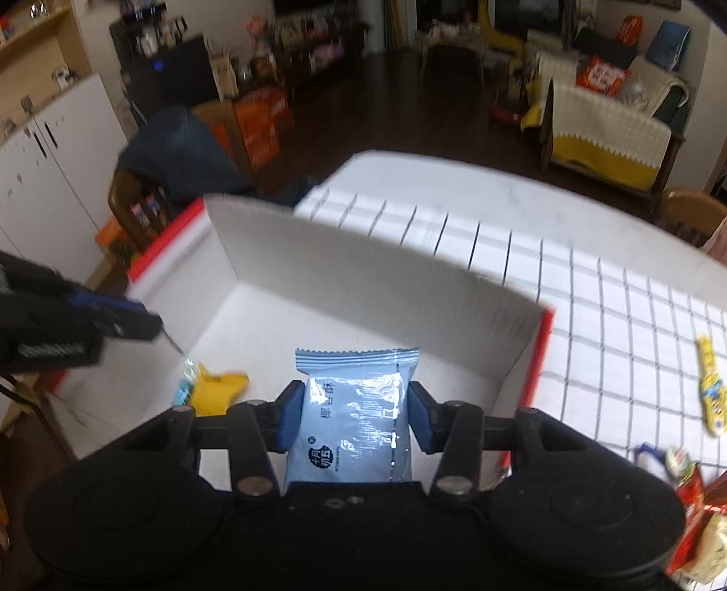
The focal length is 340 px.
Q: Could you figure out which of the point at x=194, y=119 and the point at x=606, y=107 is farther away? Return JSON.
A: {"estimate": "point at x=606, y=107"}
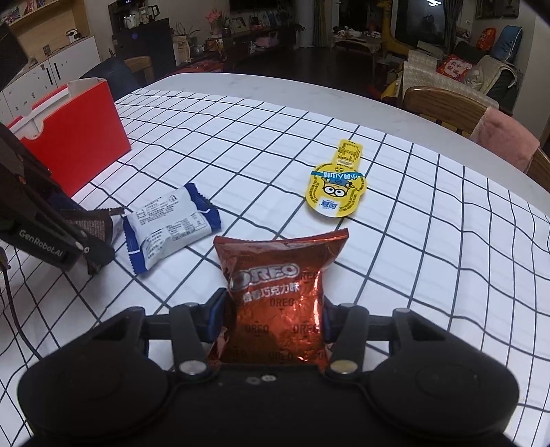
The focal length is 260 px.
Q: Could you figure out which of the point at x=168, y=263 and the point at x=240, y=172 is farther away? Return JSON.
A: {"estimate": "point at x=240, y=172"}
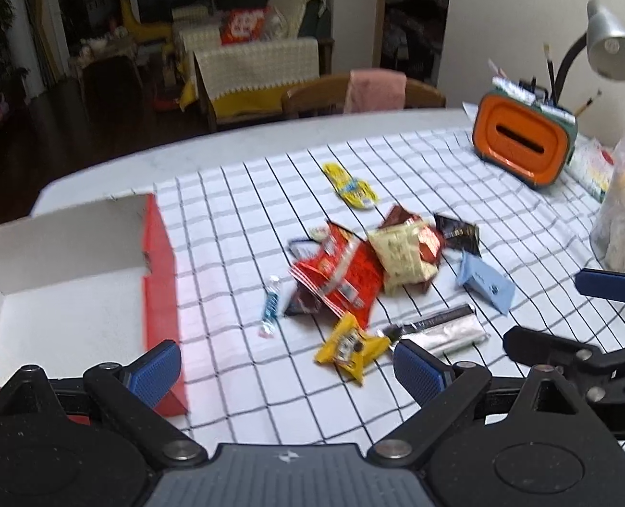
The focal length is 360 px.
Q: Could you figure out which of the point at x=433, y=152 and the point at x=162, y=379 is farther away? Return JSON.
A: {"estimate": "point at x=433, y=152"}
